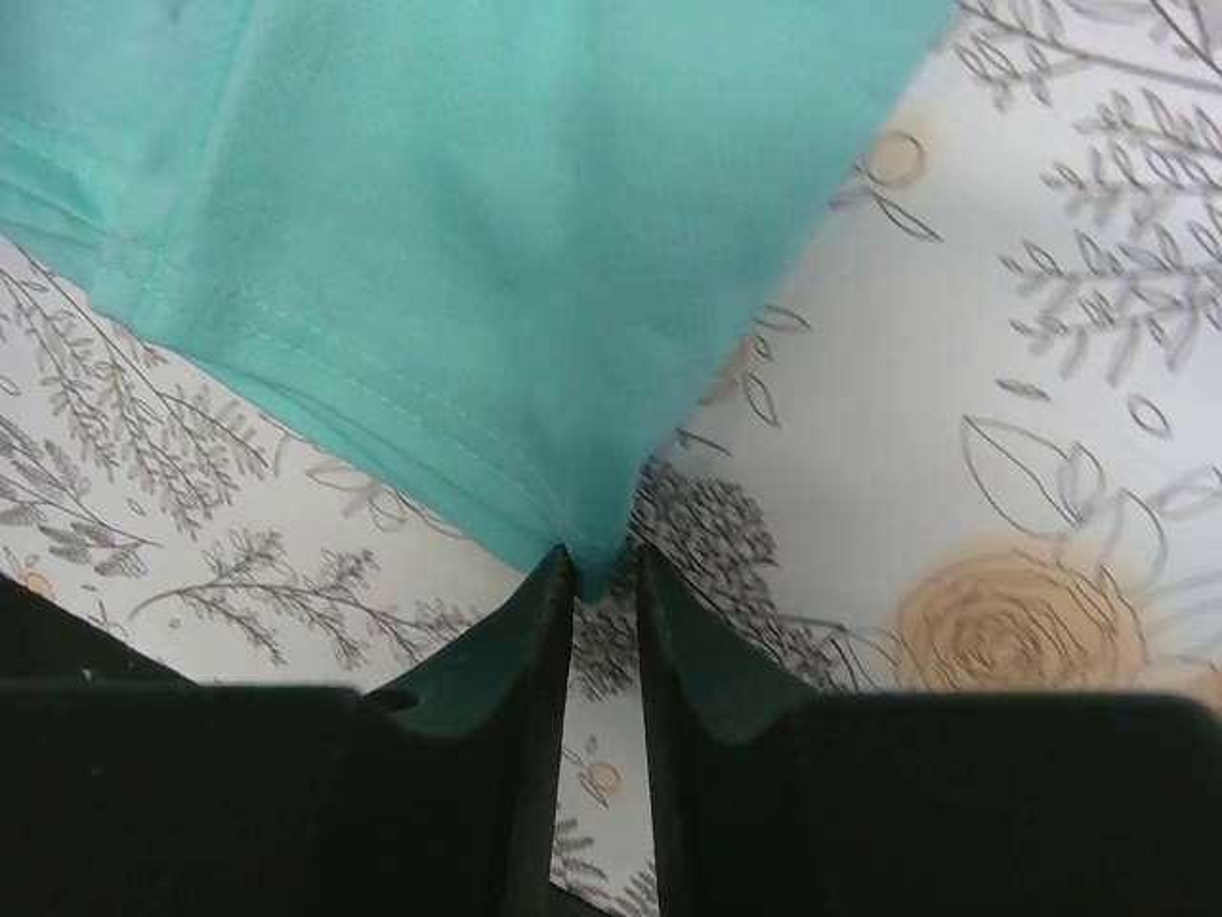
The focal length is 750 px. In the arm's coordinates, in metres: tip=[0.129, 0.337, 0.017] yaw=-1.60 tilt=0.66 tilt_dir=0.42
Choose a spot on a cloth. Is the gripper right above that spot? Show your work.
Cloth: at (472, 237)
Where the gripper would land: (608, 558)
Offset right in the picture ≈ -0.026 m
Offset up in the picture ≈ 0.061 m
Picture right, in the arm's axes = (cos(yaw), sin(yaw)) = (cos(-1.60), sin(-1.60)) = (-0.029, -1.000)
Picture up, in the arm's axes = (-sin(yaw), cos(yaw)) = (1.000, -0.029)
Move = offset right × picture right + offset up × picture up = -0.026 × (-0.029, -1.000) + 0.061 × (1.000, -0.029) = (0.062, 0.024) m
Goal = tip + move = (0.129, 0.337) + (0.062, 0.024) = (0.191, 0.361) m
Distance to move = √(0.062² + 0.024²) = 0.066 m
Lined up (within 0.02 m)? 0.066 ≥ 0.02, so no
